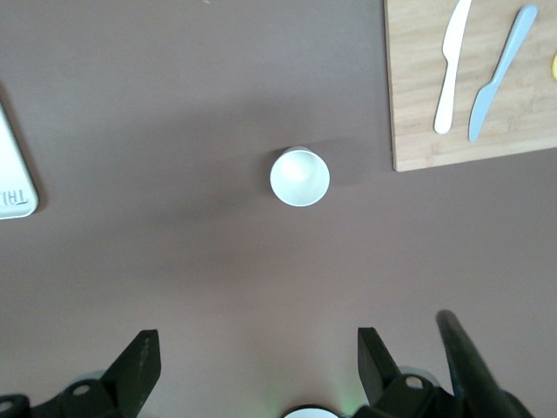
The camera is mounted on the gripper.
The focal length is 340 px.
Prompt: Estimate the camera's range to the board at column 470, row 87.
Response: 459 millimetres.

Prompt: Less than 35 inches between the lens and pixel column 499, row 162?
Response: Yes.

